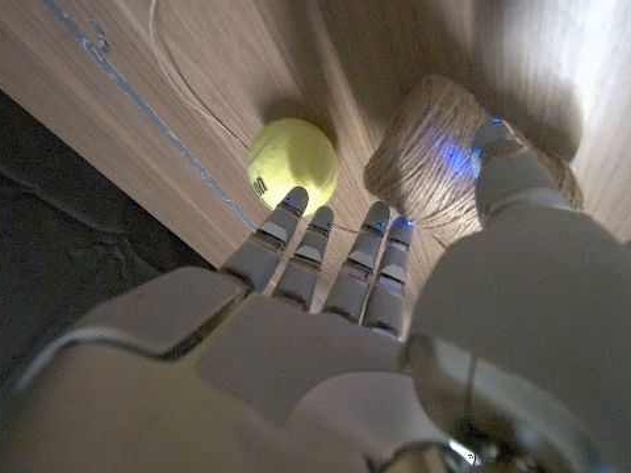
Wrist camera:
Question: between point [107, 212] and the yellow ball at [292, 157] which is further from camera
Answer: Point [107, 212].

Question: Okay, how far behind point [220, 67] does point [38, 114] sit in inches?
Answer: About 8.6 inches.

Question: distance camera point [626, 205]
Use inches.
Answer: About 6.2 inches.

Question: Depth estimate for point [187, 120], please. Use inches.
Answer: About 11.9 inches.

Question: Depth order question: does point [113, 21] come after point [205, 231] going away from the camera? Reply YES or NO.
Answer: NO.

